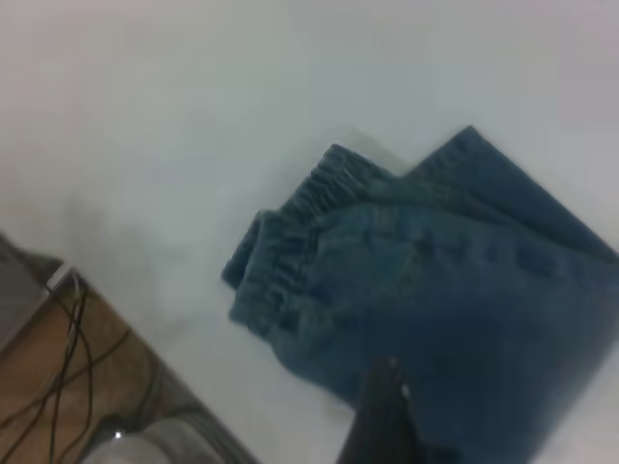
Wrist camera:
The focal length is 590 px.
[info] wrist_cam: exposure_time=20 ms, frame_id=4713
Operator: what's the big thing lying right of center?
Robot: a dark blue piece of clothing
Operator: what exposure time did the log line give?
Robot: the exposure time was 20 ms.
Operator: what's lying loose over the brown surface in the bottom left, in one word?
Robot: cables
Operator: What's the z-distance of the waistband located at (290, 251) from the camera? Report lengths in cm.
Robot: 48.9 cm
Operator: Determine the physical width of the waistband located at (290, 251). Report lengths in cm.
Robot: 5.0 cm
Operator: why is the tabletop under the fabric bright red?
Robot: it isn't red, it's white
